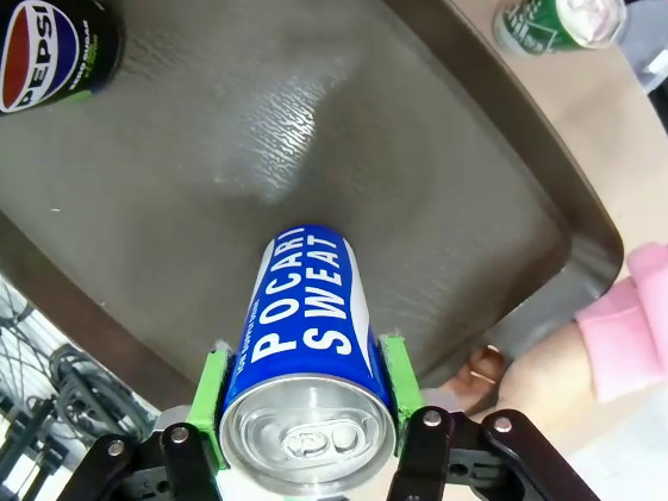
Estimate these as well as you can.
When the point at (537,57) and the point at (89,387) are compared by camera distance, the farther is the point at (89,387).
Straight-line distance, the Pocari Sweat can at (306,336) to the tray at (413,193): 13.6 cm.
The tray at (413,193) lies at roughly 23.1 cm from the camera.
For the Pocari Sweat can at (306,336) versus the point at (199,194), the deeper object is the point at (199,194).
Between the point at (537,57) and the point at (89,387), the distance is 81.2 cm.
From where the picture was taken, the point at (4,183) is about 22.4 cm away.
